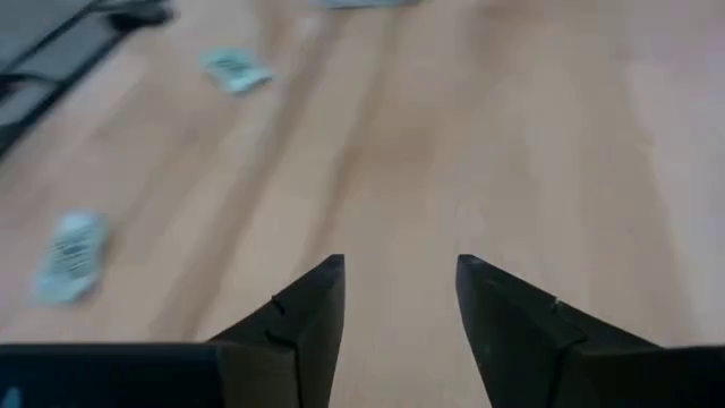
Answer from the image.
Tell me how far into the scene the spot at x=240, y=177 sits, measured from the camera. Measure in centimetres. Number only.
23.1
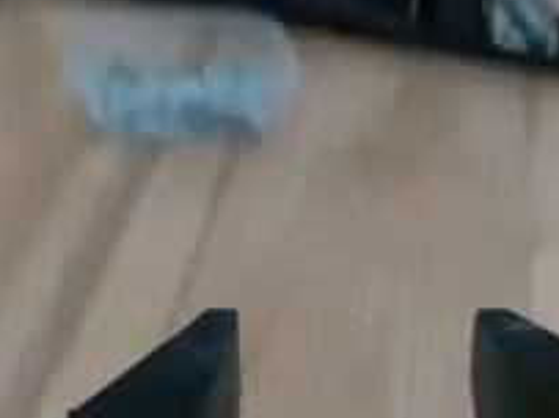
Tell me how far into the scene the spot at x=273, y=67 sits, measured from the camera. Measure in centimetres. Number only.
60.6
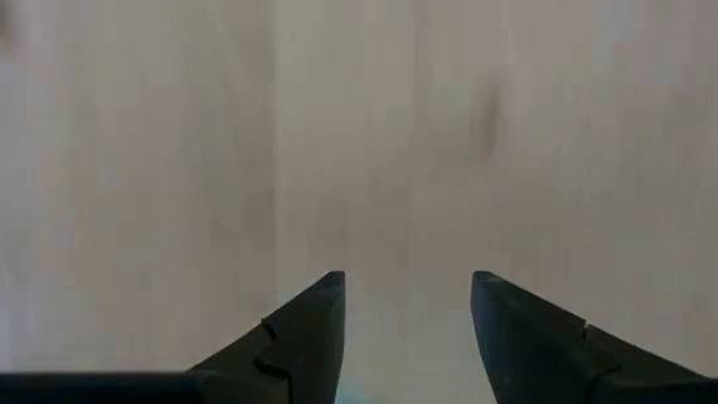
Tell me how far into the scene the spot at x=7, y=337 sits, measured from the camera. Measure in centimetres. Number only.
16.4
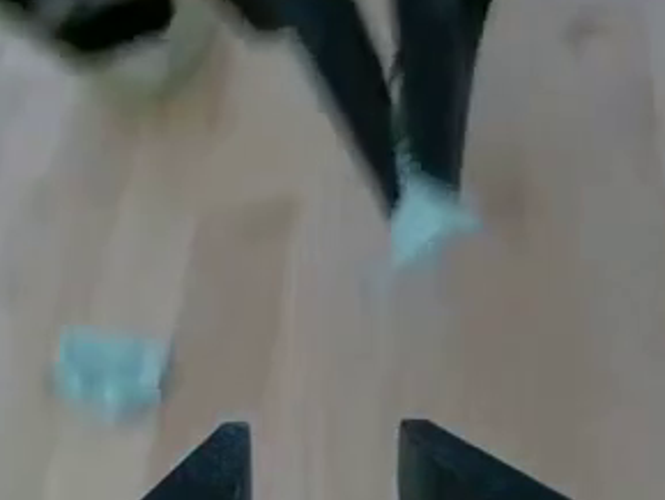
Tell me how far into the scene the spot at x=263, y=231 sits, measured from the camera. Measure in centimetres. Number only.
32.5
